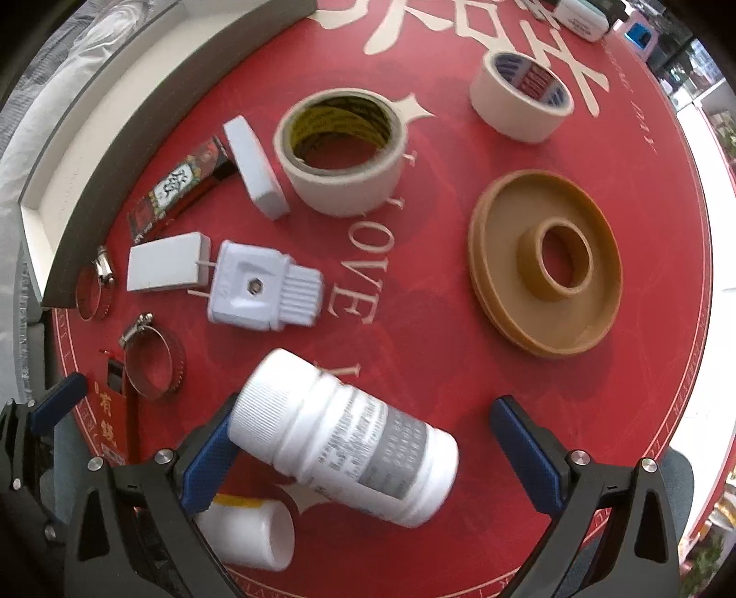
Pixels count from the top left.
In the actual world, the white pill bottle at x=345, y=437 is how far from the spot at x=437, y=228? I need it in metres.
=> The real-world distance between the white pill bottle at x=345, y=437 and the spot at x=437, y=228 is approximately 0.09 m.
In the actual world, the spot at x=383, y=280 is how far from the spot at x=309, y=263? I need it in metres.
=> The real-world distance between the spot at x=383, y=280 and the spot at x=309, y=263 is approximately 0.03 m.
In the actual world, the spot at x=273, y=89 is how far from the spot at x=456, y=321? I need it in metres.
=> The real-world distance between the spot at x=273, y=89 and the spot at x=456, y=321 is approximately 0.16 m.
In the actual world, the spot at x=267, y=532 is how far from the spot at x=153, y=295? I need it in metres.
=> The real-world distance between the spot at x=267, y=532 and the spot at x=153, y=295 is approximately 0.12 m.
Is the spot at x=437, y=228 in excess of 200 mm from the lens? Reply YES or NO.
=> NO
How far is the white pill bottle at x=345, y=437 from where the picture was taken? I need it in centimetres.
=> The depth of the white pill bottle at x=345, y=437 is 7 cm.
